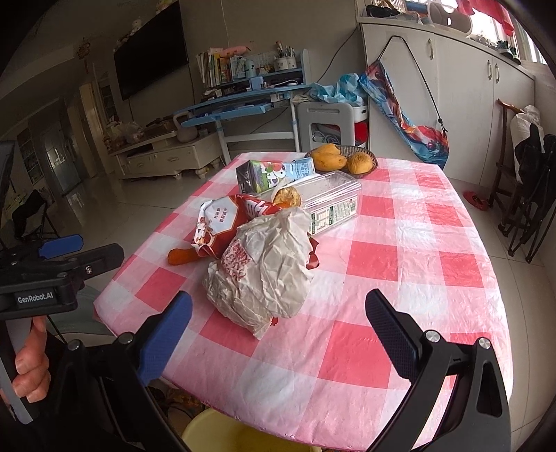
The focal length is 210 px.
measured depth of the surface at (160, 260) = 10.3 inches
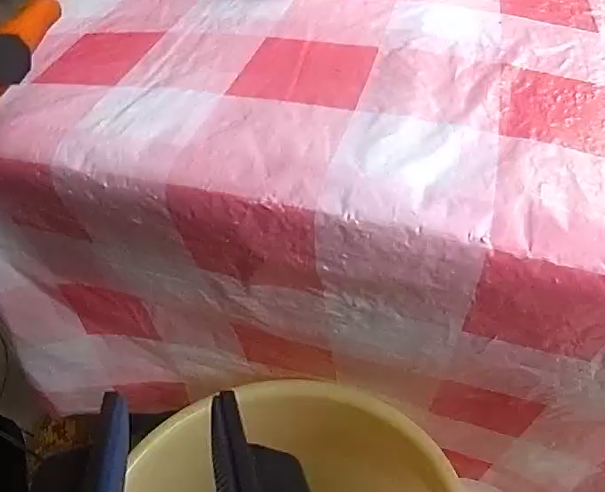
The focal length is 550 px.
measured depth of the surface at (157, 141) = 8.0 inches
